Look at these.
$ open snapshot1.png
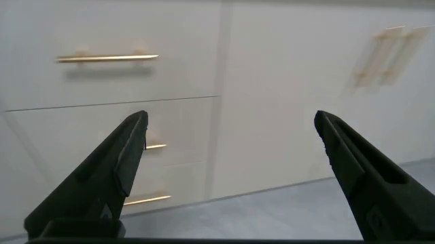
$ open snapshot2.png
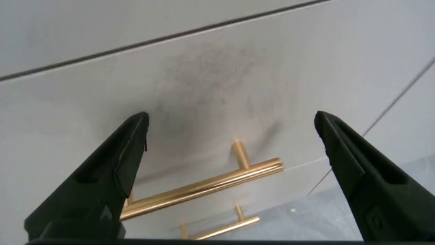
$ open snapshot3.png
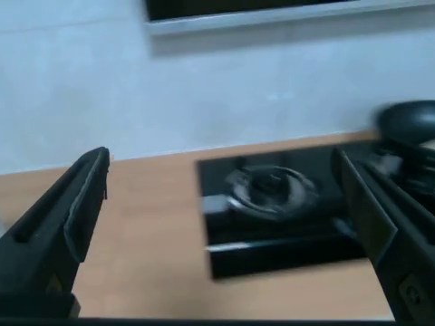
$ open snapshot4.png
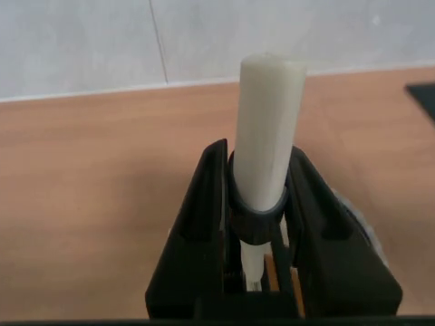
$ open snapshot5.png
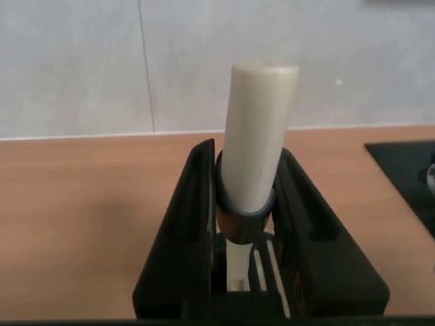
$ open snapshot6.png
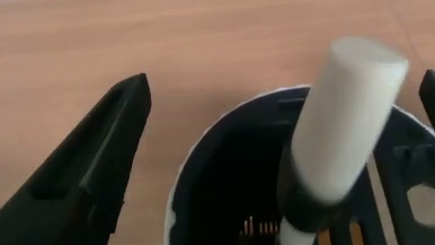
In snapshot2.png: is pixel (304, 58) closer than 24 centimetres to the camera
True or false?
true
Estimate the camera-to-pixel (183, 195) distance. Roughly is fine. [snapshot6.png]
roughly 18 centimetres
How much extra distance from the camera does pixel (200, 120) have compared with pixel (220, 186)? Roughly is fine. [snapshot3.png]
roughly 17 centimetres
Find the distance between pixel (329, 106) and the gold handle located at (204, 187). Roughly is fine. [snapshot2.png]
roughly 15 centimetres
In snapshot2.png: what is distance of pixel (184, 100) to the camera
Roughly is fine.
roughly 16 centimetres
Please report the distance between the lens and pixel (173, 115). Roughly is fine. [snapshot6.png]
roughly 47 centimetres
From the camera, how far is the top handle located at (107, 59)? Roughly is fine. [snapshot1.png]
roughly 41 centimetres
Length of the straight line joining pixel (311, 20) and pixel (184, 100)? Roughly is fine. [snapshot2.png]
roughly 10 centimetres
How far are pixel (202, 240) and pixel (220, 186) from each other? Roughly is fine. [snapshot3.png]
roughly 18 centimetres
